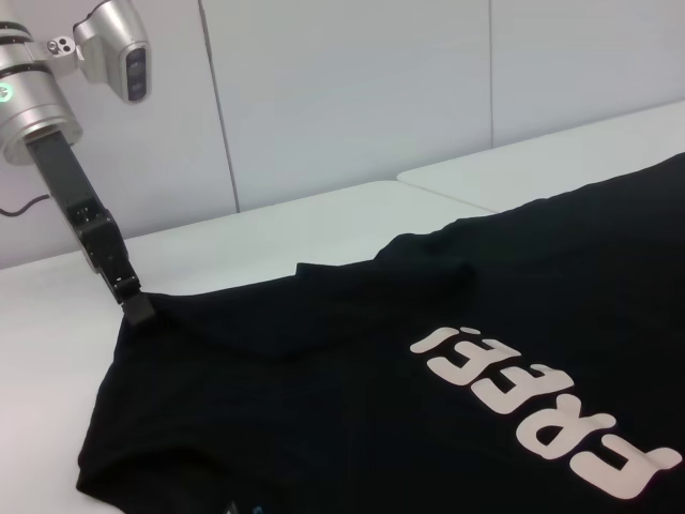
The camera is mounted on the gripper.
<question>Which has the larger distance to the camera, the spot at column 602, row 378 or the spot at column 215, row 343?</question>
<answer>spot at column 215, row 343</answer>
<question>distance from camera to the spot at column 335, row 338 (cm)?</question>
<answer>44.9</answer>
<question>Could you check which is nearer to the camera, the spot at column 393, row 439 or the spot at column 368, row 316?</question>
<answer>spot at column 393, row 439</answer>
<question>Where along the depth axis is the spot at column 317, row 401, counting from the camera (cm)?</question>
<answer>38.3</answer>
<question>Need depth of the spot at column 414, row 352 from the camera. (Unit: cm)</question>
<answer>42.3</answer>
